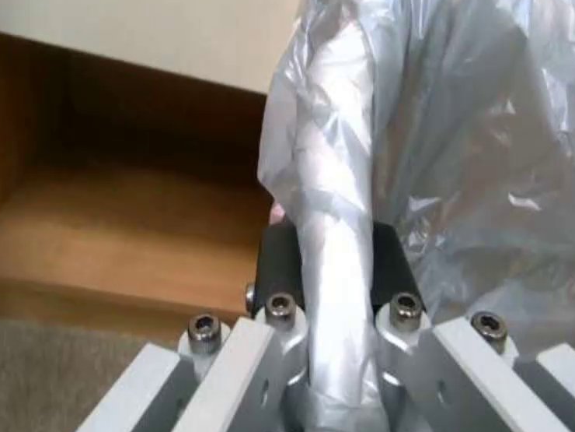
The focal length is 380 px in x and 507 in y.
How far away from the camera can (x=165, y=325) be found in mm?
453

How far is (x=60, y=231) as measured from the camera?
454mm

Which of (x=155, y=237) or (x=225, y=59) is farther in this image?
(x=155, y=237)

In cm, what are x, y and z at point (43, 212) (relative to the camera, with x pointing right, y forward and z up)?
(-30.4, 46.7, 0.4)

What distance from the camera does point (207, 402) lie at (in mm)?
71

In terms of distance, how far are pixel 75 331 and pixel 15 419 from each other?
8.9 centimetres

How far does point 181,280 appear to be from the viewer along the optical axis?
0.450 metres

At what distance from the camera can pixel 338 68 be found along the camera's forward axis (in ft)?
0.398

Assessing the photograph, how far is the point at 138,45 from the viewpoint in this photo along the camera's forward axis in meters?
0.286

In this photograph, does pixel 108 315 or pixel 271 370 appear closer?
pixel 271 370

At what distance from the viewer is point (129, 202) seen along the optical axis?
51.1 cm

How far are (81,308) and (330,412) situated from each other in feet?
1.411

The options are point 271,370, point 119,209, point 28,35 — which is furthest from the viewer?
point 119,209

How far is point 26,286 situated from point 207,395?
0.435 m

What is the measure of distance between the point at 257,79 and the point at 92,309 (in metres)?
0.292

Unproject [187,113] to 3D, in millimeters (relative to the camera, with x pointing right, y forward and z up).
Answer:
(-168, 635, 130)

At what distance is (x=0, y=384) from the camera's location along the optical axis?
1.315ft

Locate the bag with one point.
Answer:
[472,123]
